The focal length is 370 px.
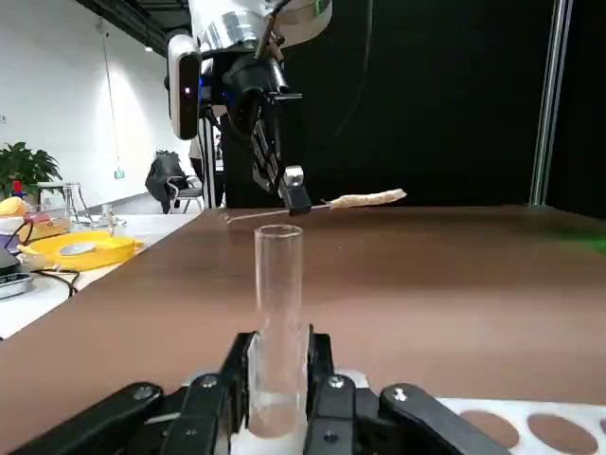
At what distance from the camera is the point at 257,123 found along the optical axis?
384 mm

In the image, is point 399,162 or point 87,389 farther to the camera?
point 399,162

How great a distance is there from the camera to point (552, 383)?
1.069 feet

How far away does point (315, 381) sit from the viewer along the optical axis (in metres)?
0.12

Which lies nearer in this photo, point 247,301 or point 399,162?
point 247,301

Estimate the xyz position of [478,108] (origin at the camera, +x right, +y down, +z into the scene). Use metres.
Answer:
(0.583, -0.416, 1.223)

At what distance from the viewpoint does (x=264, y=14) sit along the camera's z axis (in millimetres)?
408

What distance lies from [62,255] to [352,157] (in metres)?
0.91

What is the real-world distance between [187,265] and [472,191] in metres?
1.03

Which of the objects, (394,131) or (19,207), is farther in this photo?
(394,131)

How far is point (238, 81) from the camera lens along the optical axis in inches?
15.02

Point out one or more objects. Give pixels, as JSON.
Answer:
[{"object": "clear test tube", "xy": [278, 327]}]

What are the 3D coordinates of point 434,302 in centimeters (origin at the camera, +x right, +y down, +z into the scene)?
(17.6, 9.5, 49.9)

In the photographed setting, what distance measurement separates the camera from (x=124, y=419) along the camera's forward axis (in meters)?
0.09

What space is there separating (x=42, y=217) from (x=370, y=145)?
982 millimetres

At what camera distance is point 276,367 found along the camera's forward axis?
140mm

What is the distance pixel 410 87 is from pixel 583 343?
102.4 centimetres

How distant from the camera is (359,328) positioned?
1.423 ft
